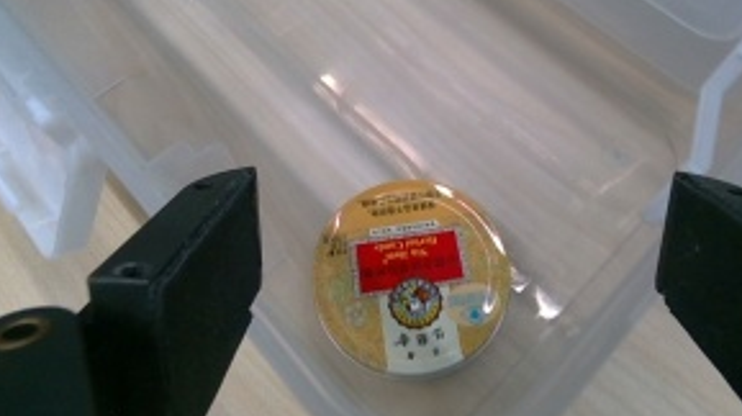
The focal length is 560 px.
Give me the width of the round gold candy tin located at x=412, y=258, please. No need to be exact. Answer: ~7 centimeters
